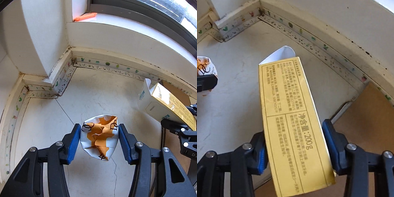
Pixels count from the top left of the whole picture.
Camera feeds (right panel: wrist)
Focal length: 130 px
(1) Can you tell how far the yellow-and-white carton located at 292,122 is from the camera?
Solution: Its depth is about 3.4 inches.
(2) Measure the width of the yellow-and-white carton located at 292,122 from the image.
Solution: 1.5 inches or so.
